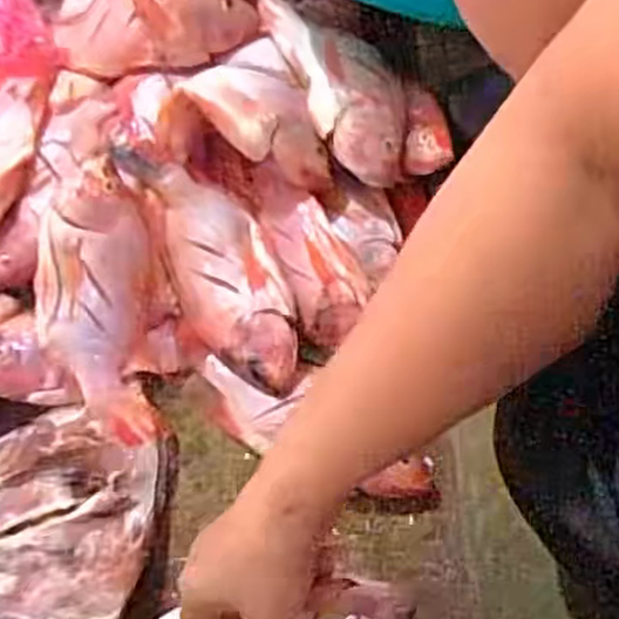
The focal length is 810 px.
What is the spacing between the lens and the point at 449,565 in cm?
56.9

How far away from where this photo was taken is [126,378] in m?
0.622

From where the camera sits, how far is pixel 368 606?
453 millimetres

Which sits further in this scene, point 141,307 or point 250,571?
point 141,307

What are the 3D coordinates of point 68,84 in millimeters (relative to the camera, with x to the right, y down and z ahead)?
(-193, -180, 685)

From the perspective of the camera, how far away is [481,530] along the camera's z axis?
1.860ft

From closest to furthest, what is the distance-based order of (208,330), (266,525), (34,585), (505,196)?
(505,196) < (266,525) < (34,585) < (208,330)

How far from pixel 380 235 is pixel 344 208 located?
3.5 cm

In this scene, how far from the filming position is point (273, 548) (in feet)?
1.177

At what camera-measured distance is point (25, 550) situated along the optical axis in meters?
0.571

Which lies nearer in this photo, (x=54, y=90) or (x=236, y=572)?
(x=236, y=572)

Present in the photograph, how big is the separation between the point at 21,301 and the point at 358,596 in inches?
13.38

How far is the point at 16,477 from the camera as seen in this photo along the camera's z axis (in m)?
0.585

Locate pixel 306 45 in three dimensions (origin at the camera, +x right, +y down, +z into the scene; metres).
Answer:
(-0.001, -0.199, 0.629)

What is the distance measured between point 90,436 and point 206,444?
86 millimetres

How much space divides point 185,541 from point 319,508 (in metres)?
0.266

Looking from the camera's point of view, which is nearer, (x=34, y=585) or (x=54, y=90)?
(x=34, y=585)

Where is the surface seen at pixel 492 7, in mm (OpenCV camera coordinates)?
(68, -111, 303)

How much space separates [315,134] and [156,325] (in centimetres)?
19.0

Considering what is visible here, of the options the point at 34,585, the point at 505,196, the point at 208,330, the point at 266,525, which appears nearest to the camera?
the point at 505,196

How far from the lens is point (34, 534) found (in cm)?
57.2

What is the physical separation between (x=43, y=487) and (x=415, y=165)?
361 millimetres

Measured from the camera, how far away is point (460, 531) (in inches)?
22.56
